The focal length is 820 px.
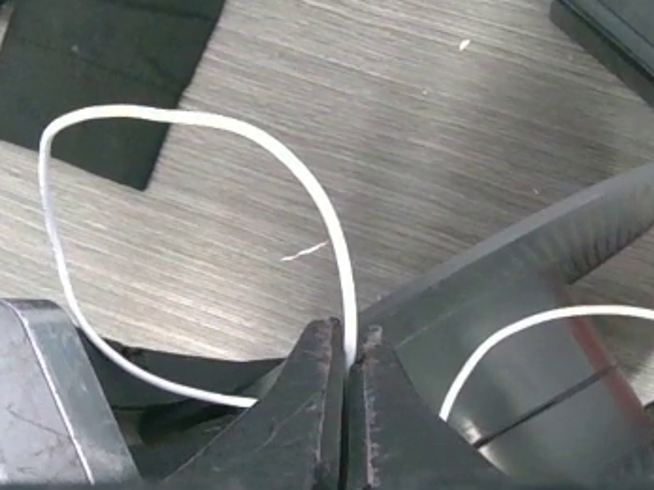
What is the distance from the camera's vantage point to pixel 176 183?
41.1 centimetres

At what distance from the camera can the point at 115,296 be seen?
0.42 metres

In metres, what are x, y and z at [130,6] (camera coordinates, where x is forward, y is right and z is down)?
(0.401, -0.095, -0.116)

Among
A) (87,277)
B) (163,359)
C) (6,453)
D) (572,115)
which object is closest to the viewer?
(6,453)

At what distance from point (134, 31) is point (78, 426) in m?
0.33

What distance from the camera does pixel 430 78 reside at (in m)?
0.38

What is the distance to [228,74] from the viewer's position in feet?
1.33

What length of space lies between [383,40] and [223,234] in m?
0.12

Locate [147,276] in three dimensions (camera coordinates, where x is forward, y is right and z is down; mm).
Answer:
(416, -90, 16)

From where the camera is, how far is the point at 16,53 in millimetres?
412

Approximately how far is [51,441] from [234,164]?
308 millimetres

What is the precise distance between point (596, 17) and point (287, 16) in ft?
0.52

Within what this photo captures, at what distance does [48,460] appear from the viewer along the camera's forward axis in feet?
0.33

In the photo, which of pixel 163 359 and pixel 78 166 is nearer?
pixel 163 359

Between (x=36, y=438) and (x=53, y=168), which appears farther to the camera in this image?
(x=53, y=168)

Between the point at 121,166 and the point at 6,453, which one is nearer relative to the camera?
the point at 6,453

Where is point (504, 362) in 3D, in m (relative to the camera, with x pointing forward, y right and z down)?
(0.239, 0.053, 0.035)

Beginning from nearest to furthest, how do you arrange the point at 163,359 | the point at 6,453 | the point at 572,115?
the point at 6,453
the point at 163,359
the point at 572,115

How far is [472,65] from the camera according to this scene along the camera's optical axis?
379mm

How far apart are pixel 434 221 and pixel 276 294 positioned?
85 mm

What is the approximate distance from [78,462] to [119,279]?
322 millimetres

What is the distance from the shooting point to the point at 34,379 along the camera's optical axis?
10.7cm

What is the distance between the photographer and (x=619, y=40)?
29.3cm
